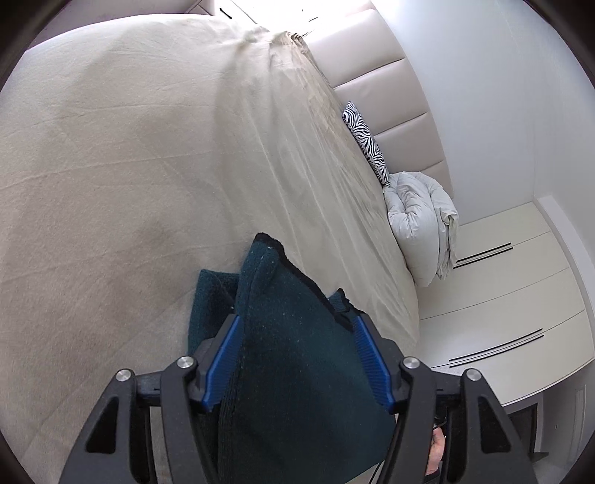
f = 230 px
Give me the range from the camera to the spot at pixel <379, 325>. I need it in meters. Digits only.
0.499
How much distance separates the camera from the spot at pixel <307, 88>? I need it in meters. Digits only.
0.673
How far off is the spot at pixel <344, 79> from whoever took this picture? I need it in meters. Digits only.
1.193
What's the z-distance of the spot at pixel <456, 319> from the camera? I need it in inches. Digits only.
66.1
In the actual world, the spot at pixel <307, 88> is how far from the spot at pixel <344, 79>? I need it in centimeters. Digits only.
84.5
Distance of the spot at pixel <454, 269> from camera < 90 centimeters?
no
